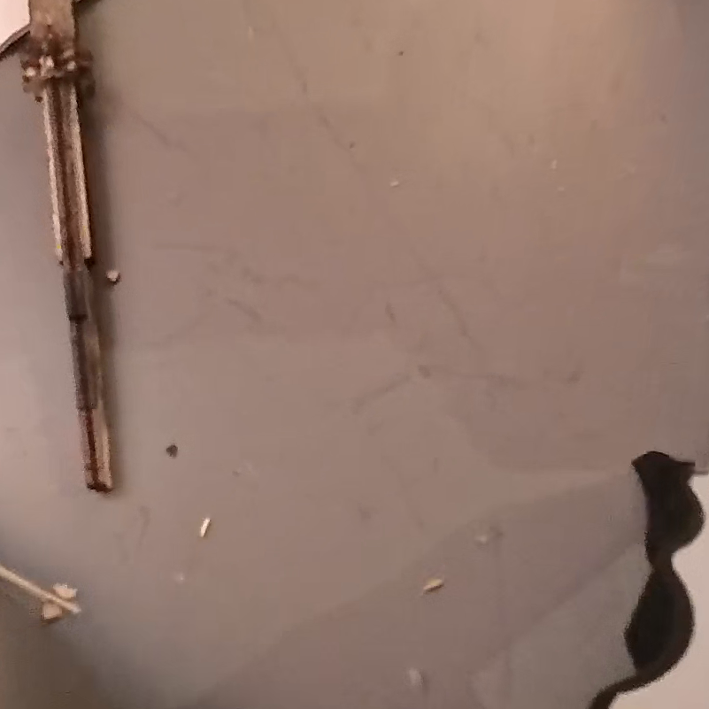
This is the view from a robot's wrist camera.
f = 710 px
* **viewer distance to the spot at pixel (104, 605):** 12.4 centimetres
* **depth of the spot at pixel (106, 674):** 12.0 centimetres
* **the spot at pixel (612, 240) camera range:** 16.1 centimetres
